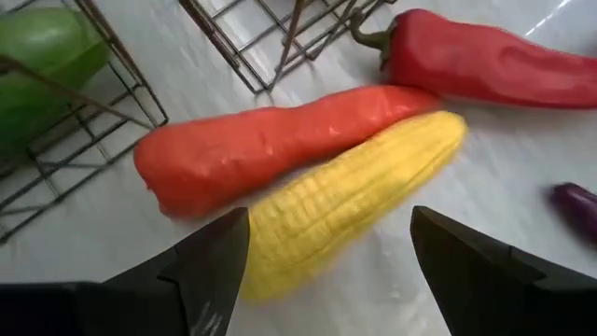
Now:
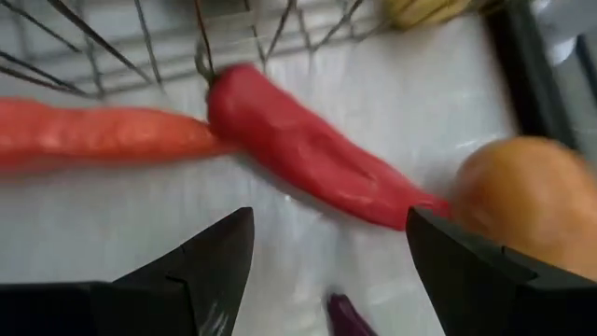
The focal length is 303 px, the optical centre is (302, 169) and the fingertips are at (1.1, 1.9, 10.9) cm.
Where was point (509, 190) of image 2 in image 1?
out of view
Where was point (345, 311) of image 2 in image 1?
[578, 196]
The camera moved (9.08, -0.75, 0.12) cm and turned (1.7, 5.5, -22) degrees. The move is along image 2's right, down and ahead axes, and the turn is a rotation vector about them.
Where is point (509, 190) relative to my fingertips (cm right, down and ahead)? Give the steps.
Same point in image 1: out of view, so can't triangulate
Depth by eye ≈ 13.9 cm
Right of the camera ≈ 9.7 cm
Down from the camera ≈ 1.0 cm
Offset = (right, down, depth) - fingertips = (9.7, 1.0, 13.9) - (1.1, 1.9, 10.9) = (8.6, -0.9, 3.0) cm
Between the fingers? no
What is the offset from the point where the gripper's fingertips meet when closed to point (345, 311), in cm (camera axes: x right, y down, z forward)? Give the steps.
Same point in image 1: (578, 196)
Lens distortion: small
With the camera's turn undone = (578, 196) rotated by (-1.7, -5.5, 22) degrees = (502, 292)
Shift in x = 502 - 345 = 157 px
Pixels from centre = 502 - 302 = 200 px
Depth = (focal length · move right - pixels from centre · move ahead) / shift = (303 · 9.08 - 200 · 0.12) / 157 = (2751.24 - 24) / 157 = 2727.24 / 157 = 17.4 cm
Right of the camera = (x - centre x) · depth / focal length = (345 - 302) · 17.4 / 303 = 2.5 cm
Down from the camera = (y - centre y) · depth / focal length = (311 - 169) · 17.4 / 303 = 8.2 cm
Offset = (right, down, depth) - fingertips = (2.5, 8.2, 17.4) - (1.1, 1.9, 10.9) = (1.4, 6.3, 6.5) cm
Between the fingers? no
